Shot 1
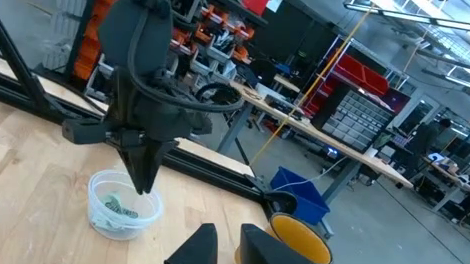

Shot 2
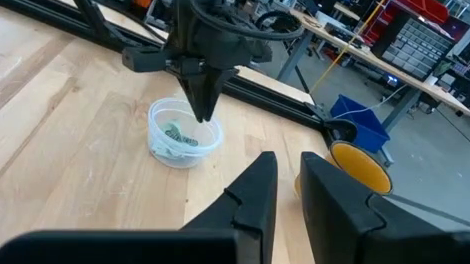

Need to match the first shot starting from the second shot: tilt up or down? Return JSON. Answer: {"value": "up"}
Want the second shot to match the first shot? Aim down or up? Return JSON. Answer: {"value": "up"}
